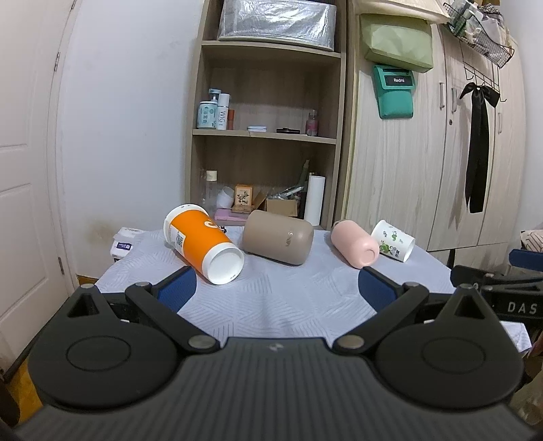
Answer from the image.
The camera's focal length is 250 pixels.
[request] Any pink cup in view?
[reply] Yes.
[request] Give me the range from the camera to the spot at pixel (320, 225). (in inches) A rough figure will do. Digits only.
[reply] 36
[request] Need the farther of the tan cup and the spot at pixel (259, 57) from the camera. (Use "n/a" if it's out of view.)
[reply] spot at pixel (259, 57)
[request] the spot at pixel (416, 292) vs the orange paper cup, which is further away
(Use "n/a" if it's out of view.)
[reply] orange paper cup
